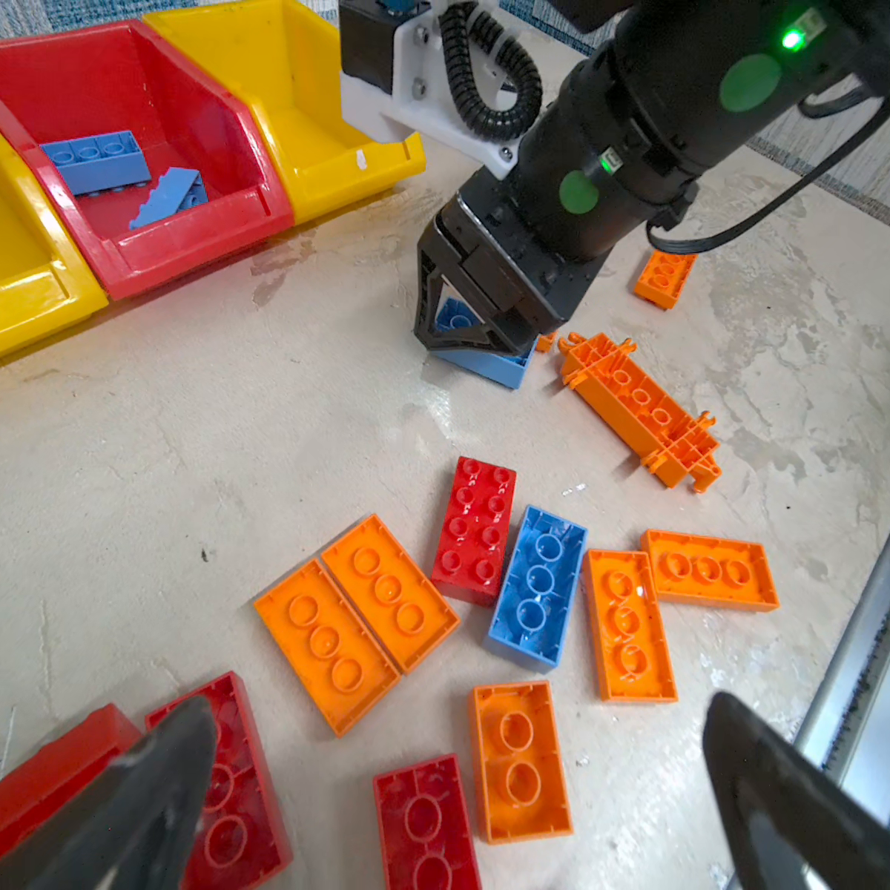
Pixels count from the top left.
1. is the orange brick at (344, 669) left or right of the blue brick at (541, 576) in this picture?
left
2. If the gripper moves 20 cm straight forward, do its fingertips overshoot the position level with the blue brick at (541, 576)?
yes
